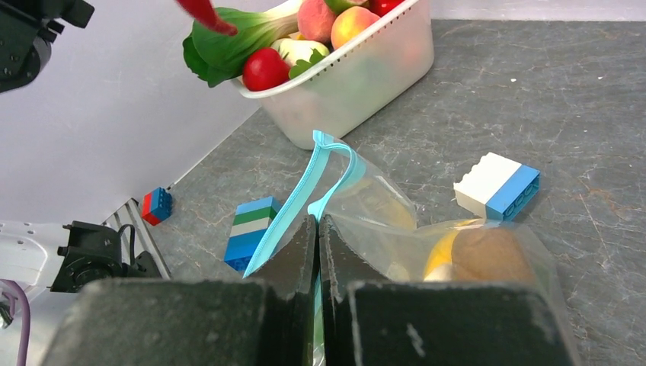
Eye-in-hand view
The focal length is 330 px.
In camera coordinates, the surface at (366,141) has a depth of 52.7 cm.
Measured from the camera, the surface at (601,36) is 46.1 cm away.
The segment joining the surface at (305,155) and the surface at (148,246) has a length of 33.0 cm.
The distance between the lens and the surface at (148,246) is 59.4 cm.
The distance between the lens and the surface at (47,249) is 37.9 cm.
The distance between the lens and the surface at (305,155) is 57.0 cm.
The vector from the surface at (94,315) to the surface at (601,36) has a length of 63.8 cm.
